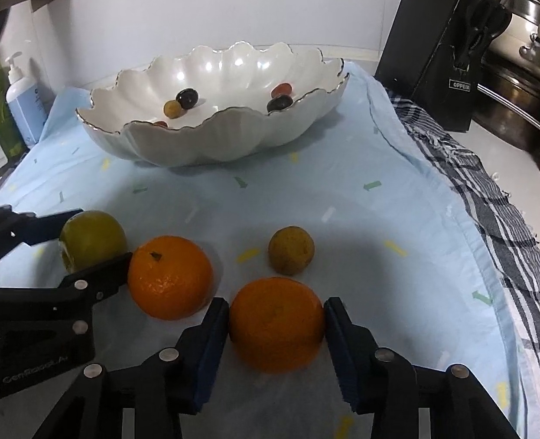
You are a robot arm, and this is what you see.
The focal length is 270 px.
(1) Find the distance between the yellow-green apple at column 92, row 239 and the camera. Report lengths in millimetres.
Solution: 127 mm
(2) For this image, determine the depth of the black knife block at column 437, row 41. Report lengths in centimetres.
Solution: 21.3 cm
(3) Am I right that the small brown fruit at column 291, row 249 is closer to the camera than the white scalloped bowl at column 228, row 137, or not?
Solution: Yes
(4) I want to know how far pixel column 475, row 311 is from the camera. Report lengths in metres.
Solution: 0.115 m
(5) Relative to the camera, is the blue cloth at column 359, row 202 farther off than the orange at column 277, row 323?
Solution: Yes
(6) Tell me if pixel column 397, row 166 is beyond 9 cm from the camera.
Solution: Yes
